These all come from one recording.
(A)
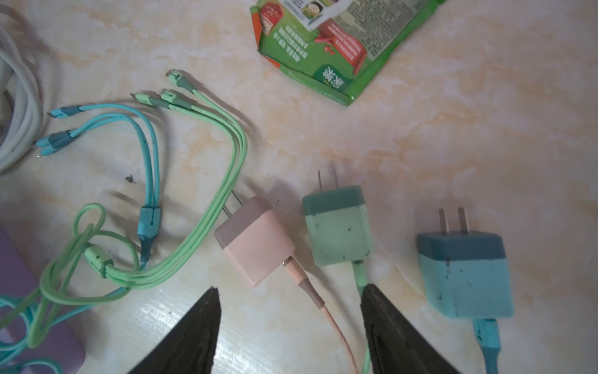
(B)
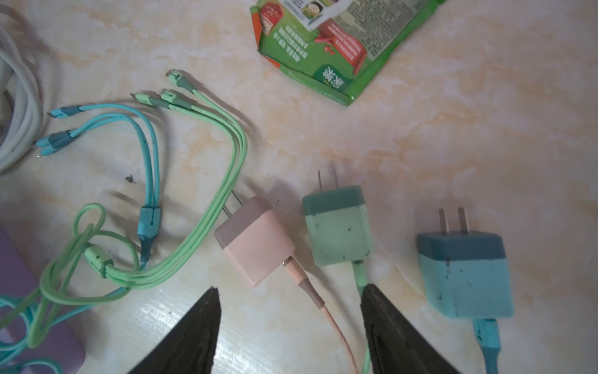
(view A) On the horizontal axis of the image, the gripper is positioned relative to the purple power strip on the right.
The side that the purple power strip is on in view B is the left.
